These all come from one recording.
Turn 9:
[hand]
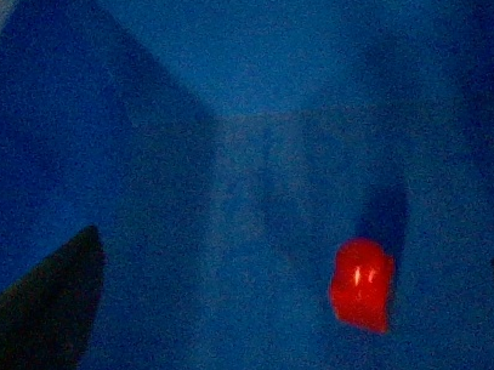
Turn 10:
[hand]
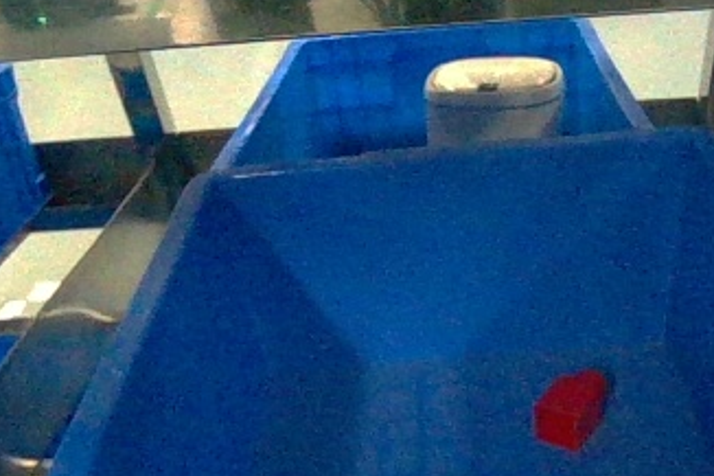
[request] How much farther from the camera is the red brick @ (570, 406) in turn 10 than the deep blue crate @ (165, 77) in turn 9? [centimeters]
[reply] 18.4
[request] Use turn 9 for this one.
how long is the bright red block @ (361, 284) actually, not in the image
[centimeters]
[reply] 5.4
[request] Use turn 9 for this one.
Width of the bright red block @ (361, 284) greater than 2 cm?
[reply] yes
